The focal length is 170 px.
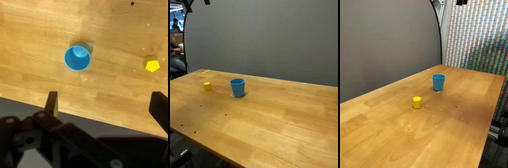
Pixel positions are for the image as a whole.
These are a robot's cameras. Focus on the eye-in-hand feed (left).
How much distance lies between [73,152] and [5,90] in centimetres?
73.7

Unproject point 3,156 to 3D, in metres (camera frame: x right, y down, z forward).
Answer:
(-0.037, 0.033, 0.077)

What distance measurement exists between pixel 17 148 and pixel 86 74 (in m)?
0.537

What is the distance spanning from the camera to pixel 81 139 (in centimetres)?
8.4

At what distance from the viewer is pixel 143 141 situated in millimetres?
94

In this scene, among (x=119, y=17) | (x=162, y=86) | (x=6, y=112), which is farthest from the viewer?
(x=6, y=112)

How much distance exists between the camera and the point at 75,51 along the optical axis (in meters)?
0.593

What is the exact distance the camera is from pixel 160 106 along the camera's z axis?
14.5 cm

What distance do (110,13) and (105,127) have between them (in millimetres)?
555

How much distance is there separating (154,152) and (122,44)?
515mm

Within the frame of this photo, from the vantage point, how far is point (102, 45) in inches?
22.70

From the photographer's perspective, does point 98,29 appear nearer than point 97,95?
Yes

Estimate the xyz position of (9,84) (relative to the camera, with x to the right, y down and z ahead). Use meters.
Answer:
(-0.317, 0.003, 0.715)

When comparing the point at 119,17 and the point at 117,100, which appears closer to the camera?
the point at 119,17

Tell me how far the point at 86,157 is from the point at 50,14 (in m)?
0.555

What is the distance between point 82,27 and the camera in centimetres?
55.7

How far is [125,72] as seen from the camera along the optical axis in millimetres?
611

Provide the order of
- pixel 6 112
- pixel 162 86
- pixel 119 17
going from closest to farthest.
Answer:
pixel 119 17 → pixel 162 86 → pixel 6 112

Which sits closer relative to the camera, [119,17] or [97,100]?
[119,17]

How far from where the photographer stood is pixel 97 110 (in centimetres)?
71.0

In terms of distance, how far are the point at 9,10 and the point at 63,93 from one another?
35.3cm

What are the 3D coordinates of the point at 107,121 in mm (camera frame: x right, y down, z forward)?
(99, 161, 732)

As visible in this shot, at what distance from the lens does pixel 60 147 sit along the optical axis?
9.3 centimetres
